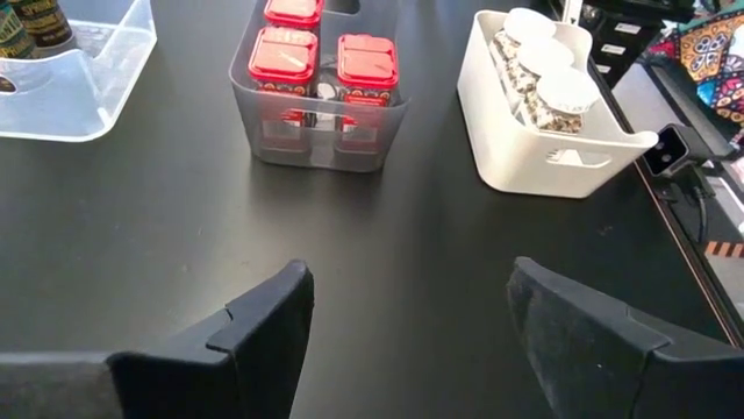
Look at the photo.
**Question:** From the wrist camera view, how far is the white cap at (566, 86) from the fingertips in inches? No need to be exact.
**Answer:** About 10 inches

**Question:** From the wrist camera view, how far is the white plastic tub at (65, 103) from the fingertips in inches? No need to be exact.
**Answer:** About 13 inches

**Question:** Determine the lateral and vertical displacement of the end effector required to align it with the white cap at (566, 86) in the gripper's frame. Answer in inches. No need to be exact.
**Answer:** 5 inches to the right, 2 inches up

